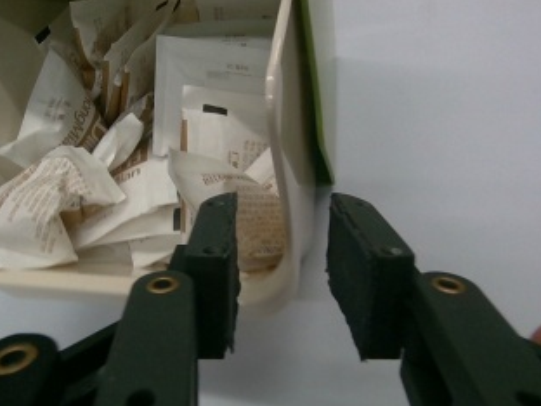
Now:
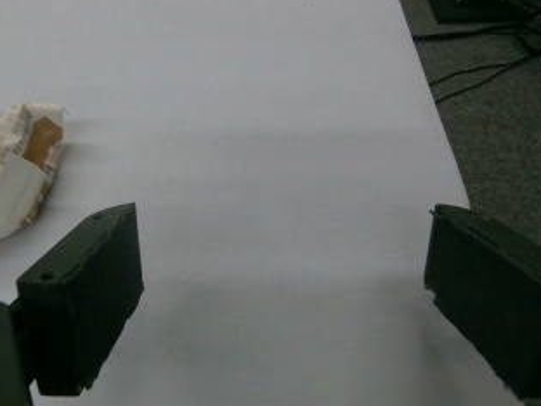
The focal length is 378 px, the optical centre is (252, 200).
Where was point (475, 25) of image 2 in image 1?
out of view
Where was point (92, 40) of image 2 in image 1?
out of view
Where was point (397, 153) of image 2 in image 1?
out of view
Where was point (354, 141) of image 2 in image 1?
out of view
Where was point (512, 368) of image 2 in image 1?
on the gripper
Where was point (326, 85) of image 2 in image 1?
out of view
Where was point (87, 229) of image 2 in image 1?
on the gripper
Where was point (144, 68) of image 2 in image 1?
out of view
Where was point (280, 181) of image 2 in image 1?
out of view
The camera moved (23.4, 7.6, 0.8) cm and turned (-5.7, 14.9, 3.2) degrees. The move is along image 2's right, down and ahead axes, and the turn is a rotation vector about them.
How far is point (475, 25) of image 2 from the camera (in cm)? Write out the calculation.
Same point in image 1: out of view, so can't triangulate
Depth by eye ≈ 114.1 cm
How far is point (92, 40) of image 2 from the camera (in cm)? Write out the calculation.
Same point in image 1: out of view, so can't triangulate
Depth by eye ≈ 17.4 cm
